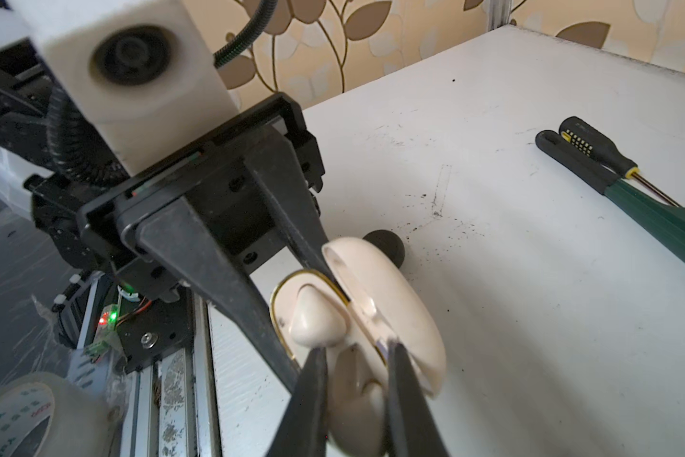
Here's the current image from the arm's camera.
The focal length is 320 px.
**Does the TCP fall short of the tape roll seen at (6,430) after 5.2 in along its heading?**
no

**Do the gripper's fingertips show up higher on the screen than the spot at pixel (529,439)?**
yes

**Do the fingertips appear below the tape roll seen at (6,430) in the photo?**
no

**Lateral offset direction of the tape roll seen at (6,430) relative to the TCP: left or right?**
left

